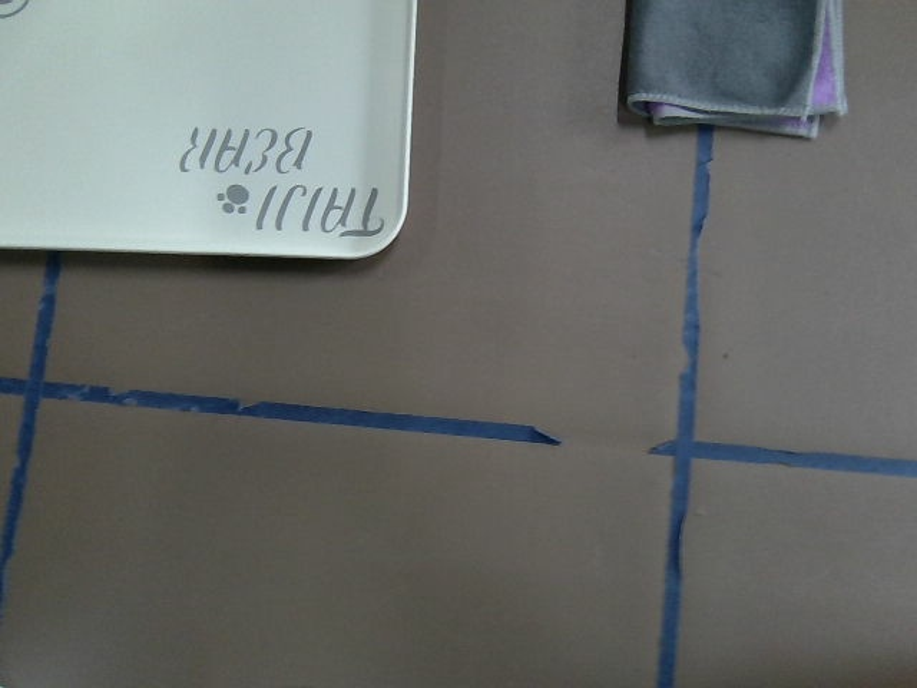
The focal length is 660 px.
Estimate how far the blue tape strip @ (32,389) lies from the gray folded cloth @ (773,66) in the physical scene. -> 0.498 m
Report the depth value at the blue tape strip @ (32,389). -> 0.404 m
